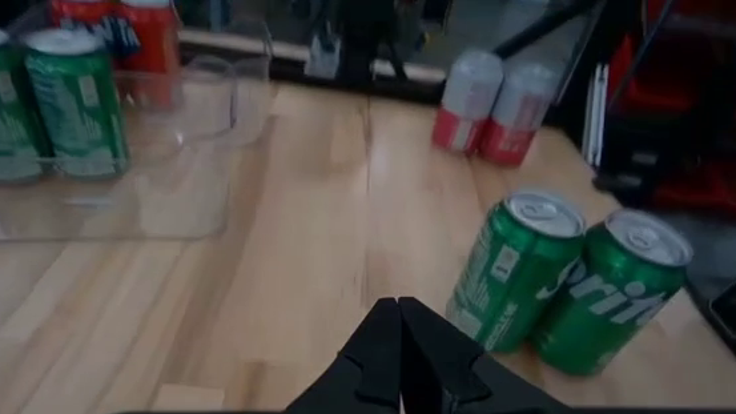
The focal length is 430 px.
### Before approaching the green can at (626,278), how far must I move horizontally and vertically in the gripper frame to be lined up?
right by 6.3 in and down by 2.2 in

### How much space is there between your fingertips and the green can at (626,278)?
8.9 in

